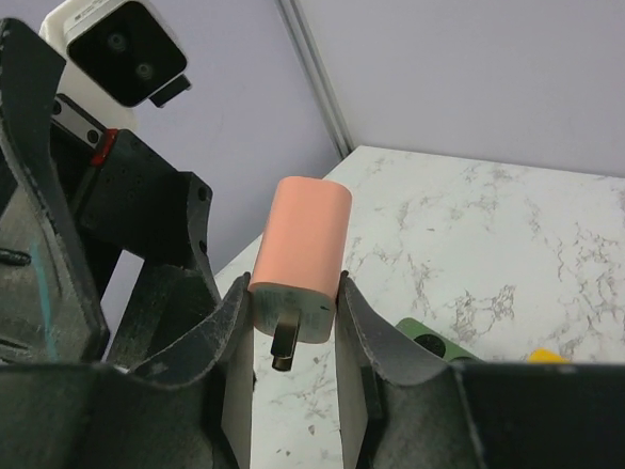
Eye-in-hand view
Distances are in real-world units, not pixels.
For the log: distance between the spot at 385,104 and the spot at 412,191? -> 179 millimetres
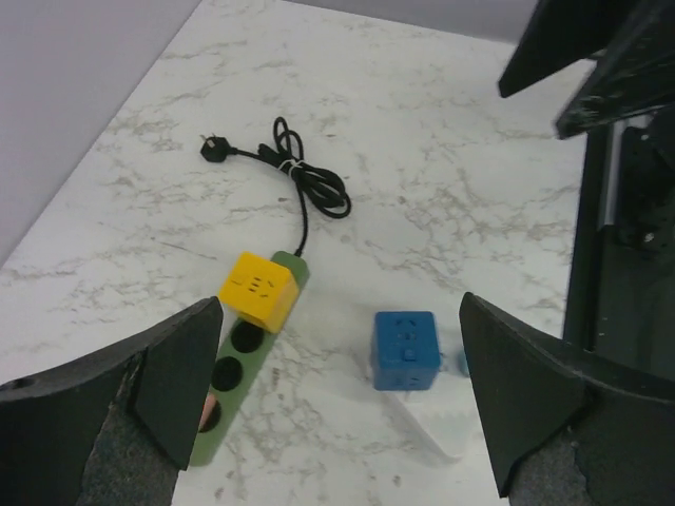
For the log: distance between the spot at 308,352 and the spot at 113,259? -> 290 millimetres
